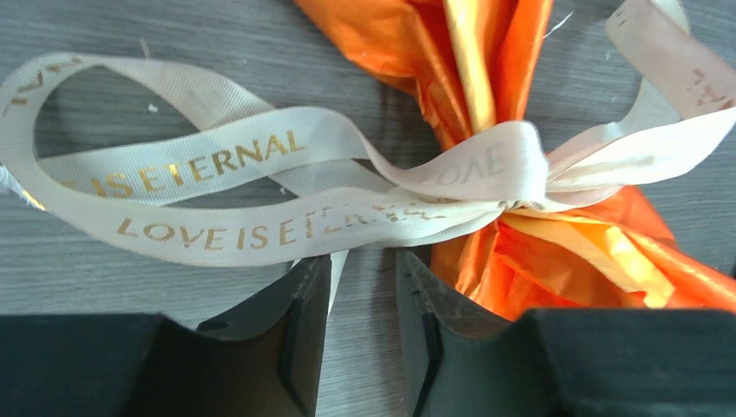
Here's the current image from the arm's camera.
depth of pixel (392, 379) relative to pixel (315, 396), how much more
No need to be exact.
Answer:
92 mm
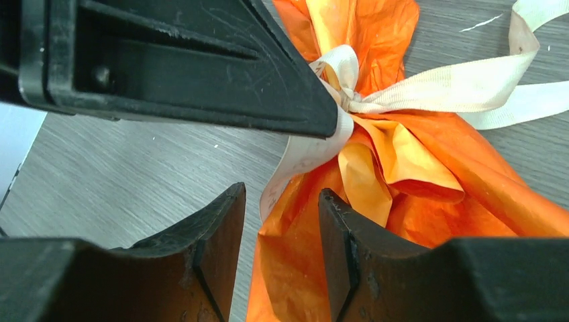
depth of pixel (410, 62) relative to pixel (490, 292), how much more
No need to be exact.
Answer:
179 mm
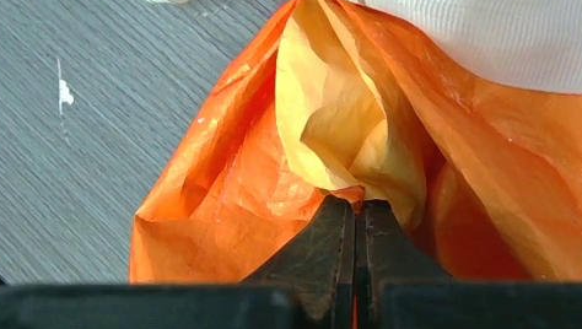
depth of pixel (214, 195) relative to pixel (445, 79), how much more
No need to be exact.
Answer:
50 mm
